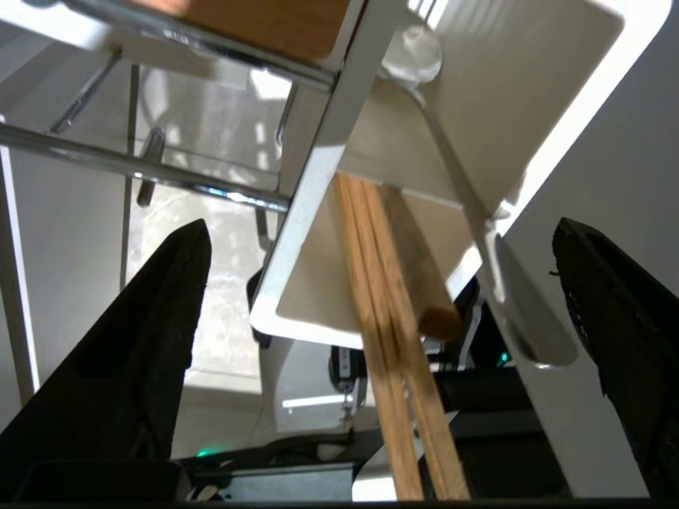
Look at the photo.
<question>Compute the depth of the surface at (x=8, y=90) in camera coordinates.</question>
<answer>The surface at (x=8, y=90) is at a depth of 310mm.</answer>
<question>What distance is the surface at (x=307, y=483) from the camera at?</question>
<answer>Along the camera's viewing axis, the surface at (x=307, y=483) is 378mm out.</answer>
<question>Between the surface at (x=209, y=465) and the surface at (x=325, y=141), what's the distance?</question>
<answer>The real-world distance between the surface at (x=209, y=465) and the surface at (x=325, y=141) is approximately 353mm.</answer>
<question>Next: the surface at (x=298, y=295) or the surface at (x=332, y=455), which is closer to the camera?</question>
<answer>Of the two, the surface at (x=298, y=295) and the surface at (x=332, y=455), the one nearest the camera is the surface at (x=298, y=295).</answer>
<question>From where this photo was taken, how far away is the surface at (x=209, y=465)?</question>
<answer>The surface at (x=209, y=465) sits 395mm from the camera.</answer>
